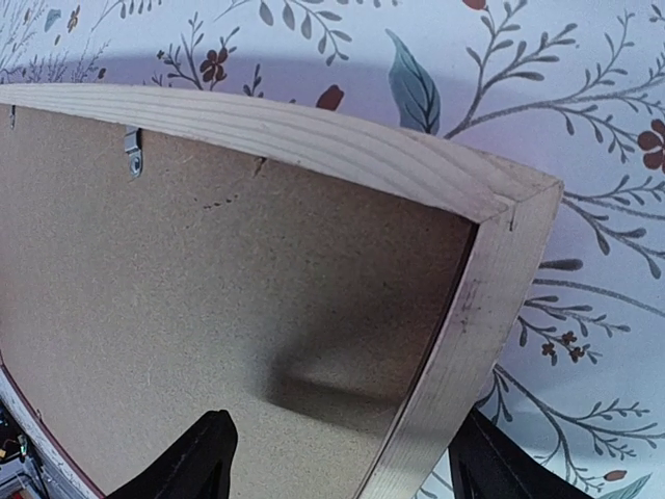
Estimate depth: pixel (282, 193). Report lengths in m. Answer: approximately 0.10 m
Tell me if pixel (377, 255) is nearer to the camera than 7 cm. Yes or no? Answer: no
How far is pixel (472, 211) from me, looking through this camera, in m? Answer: approximately 0.07 m
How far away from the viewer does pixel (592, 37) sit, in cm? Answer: approximately 6 cm
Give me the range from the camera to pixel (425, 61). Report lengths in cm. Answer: approximately 8 cm
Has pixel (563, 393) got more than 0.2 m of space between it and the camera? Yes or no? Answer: no
